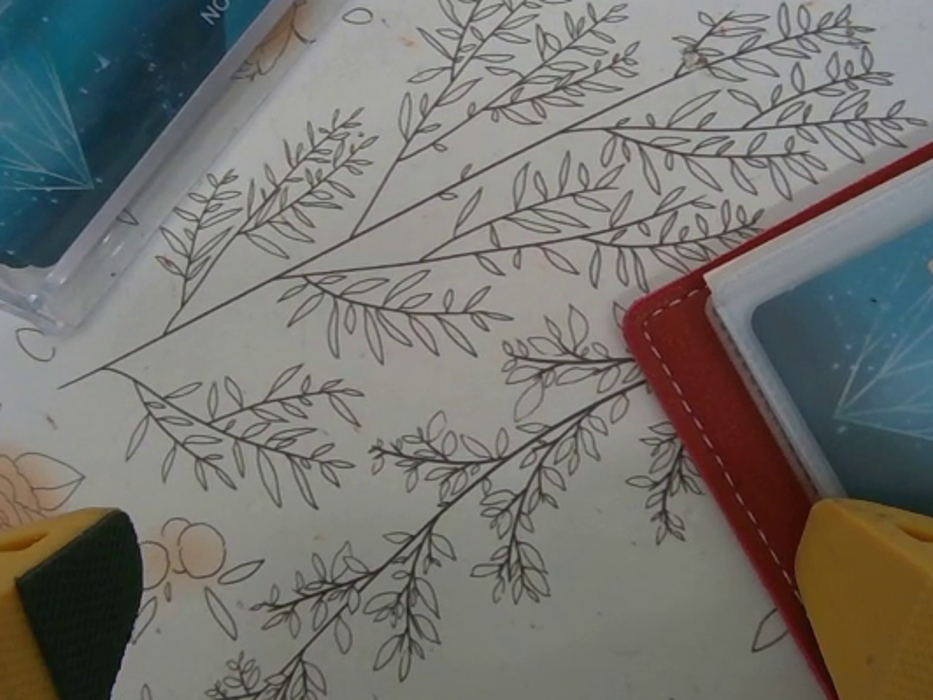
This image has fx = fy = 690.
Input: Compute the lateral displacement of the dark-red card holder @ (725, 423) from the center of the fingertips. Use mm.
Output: 38 mm right.
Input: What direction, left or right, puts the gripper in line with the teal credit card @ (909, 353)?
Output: Right.
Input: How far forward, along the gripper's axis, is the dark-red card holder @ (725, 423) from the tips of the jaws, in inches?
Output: 0.5 in.
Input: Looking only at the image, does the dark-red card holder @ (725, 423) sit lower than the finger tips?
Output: No.
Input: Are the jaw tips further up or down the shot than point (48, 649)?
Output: Up.
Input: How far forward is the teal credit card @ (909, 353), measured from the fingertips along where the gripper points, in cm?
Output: 1.0 cm.
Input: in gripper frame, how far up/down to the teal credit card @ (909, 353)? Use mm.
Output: 24 mm up.
